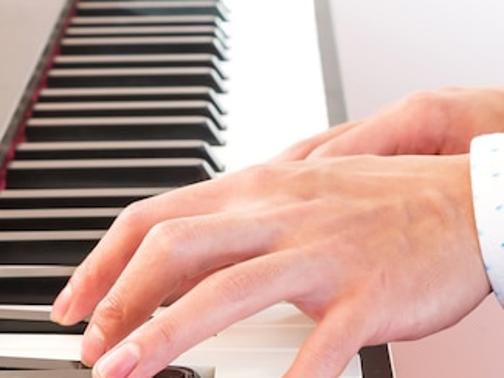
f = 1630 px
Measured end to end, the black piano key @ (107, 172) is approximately 9 centimetres.
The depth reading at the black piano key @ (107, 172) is 73 centimetres.
